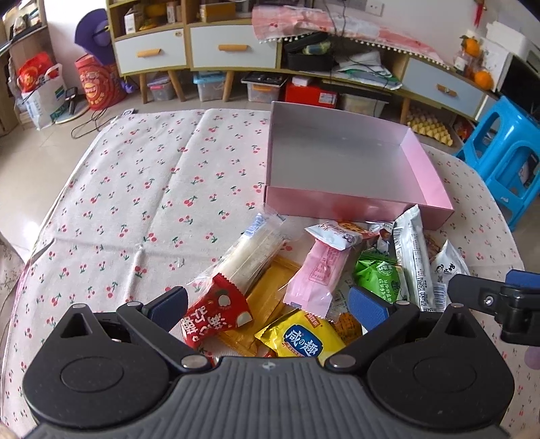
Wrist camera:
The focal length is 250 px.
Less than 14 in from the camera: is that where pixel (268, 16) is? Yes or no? No
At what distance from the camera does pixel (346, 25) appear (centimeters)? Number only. 70.2
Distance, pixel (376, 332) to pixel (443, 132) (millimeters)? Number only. 1417
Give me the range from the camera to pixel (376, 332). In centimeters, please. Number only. 7.2
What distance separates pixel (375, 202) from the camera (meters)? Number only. 0.258
